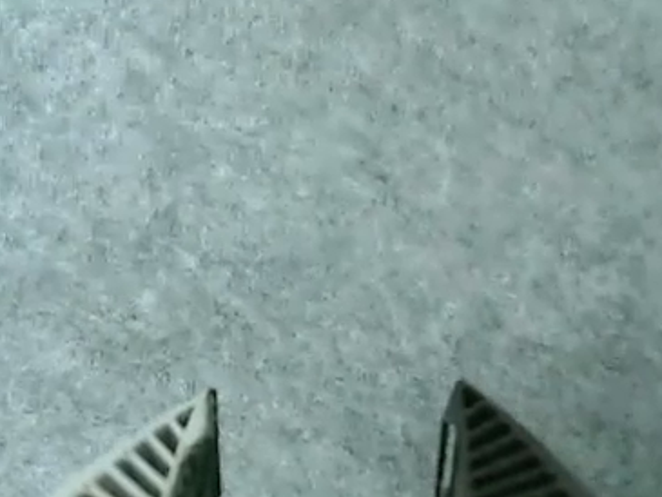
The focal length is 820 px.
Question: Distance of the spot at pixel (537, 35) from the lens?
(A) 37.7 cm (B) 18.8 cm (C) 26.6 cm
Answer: (C)

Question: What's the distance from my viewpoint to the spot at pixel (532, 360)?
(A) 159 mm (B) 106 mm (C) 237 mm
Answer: (C)

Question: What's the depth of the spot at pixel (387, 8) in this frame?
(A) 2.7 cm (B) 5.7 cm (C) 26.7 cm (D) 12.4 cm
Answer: (C)

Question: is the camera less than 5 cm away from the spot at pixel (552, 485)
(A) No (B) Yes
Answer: (A)

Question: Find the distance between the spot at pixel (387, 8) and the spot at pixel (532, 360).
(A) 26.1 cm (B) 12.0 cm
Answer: (B)

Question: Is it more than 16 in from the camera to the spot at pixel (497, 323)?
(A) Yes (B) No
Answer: (B)

